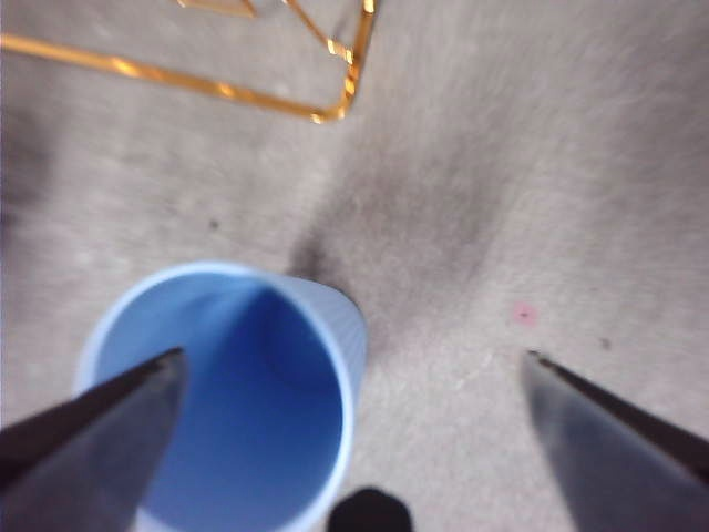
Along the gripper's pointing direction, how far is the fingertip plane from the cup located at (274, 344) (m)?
About 0.100 metres.

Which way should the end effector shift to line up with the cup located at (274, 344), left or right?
Left.

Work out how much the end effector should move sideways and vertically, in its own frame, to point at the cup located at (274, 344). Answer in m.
0.044 metres to the left and 0.053 metres down.

